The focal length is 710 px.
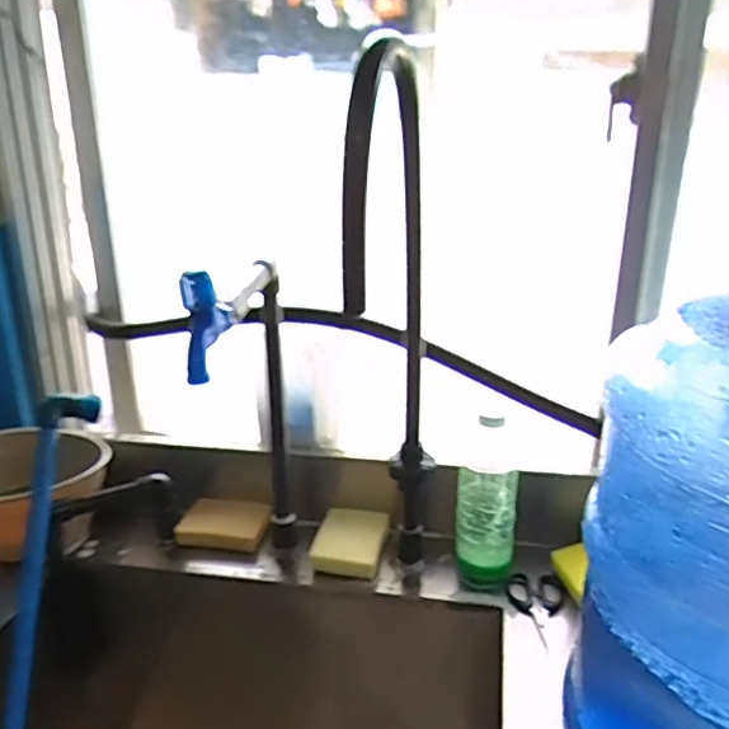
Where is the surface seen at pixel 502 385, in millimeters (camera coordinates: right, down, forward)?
(162, 25, 831)

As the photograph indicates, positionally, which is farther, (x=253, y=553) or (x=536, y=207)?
(x=536, y=207)

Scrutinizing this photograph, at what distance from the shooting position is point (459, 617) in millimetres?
777

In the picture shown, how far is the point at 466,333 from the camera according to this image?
1.32 metres

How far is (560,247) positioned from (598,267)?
75 mm

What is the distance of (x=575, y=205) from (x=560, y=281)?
159mm

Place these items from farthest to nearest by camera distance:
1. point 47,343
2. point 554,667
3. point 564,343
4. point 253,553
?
point 564,343 → point 47,343 → point 253,553 → point 554,667

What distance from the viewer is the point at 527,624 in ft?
2.41

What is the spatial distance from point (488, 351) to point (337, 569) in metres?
0.63

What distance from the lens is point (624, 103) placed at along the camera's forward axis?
0.73 metres

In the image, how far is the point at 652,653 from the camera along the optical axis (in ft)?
1.49

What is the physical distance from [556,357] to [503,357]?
13.1 centimetres

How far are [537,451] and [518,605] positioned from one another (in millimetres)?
185

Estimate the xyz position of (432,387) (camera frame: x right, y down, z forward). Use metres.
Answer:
(0.082, 0.028, 0.854)

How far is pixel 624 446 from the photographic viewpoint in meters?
0.45

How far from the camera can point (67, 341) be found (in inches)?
38.95

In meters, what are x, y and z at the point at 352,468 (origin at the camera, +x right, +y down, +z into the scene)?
(-0.015, 0.129, 0.882)

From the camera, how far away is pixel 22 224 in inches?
35.34

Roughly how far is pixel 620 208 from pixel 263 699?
762mm

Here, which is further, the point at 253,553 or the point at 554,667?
the point at 253,553

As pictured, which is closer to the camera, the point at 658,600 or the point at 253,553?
the point at 658,600

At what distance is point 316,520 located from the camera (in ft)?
2.94

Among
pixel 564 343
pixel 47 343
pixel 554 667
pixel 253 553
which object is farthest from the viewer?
pixel 564 343
